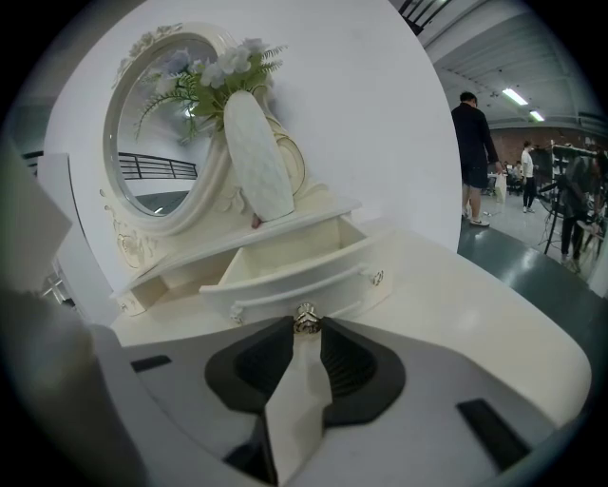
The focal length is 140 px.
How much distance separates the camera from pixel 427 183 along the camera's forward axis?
27.8 centimetres

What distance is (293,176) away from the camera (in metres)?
0.258

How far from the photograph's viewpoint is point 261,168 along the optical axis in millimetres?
171

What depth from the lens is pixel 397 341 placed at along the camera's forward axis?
62 millimetres

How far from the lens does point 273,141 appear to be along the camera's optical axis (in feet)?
0.547

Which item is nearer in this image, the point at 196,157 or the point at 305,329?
the point at 305,329

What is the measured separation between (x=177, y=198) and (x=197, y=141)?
14.6cm

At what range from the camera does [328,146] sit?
0.854ft

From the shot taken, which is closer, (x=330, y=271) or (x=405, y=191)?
(x=330, y=271)

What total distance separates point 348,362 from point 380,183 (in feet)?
1.088

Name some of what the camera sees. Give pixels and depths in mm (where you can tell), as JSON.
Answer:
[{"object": "table", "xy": [475, 324]}, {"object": "drawer", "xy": [295, 258], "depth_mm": 213}]

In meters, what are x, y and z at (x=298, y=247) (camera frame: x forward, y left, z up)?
(0.206, 0.011, -0.001)

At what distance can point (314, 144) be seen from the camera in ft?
0.847

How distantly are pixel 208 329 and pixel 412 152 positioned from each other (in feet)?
1.727

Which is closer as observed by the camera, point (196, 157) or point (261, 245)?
point (261, 245)

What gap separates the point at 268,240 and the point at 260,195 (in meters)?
0.063

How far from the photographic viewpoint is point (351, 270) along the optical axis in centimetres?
11.5

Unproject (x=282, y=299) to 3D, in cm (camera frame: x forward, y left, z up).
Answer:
(11.0, 1.9, -4.1)
